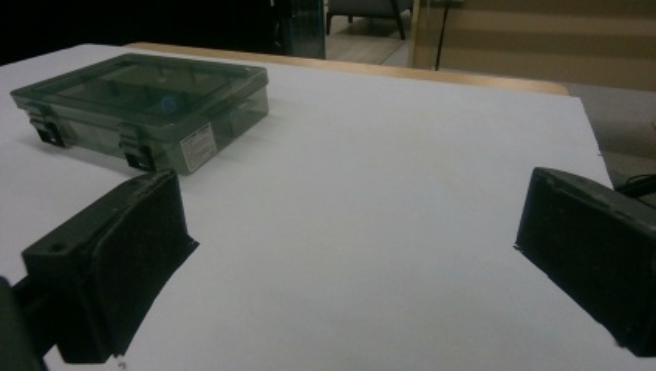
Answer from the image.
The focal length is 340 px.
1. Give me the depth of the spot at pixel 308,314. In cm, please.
16.7 cm
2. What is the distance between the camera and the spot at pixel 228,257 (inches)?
7.9 in
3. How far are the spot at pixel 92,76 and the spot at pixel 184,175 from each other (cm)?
18.1 cm
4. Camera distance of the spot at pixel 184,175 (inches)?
10.7 in
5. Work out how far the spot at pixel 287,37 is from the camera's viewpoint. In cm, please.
174.3 cm
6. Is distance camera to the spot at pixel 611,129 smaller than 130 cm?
Nope
